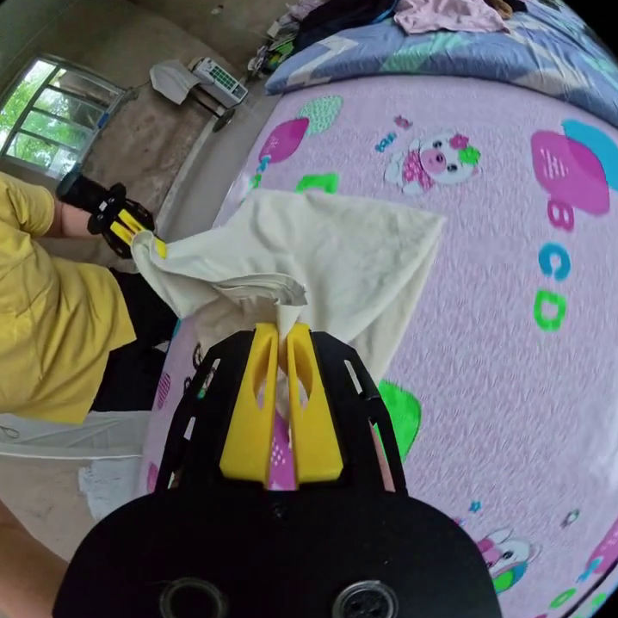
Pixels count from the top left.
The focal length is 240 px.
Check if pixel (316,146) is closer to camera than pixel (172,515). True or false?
false

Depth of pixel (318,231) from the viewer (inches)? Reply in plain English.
15.5 inches.

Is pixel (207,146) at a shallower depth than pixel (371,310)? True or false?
false

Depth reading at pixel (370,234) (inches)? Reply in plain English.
I'd estimate 13.7 inches.

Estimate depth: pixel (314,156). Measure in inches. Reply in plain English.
Somewhere near 18.1 inches.

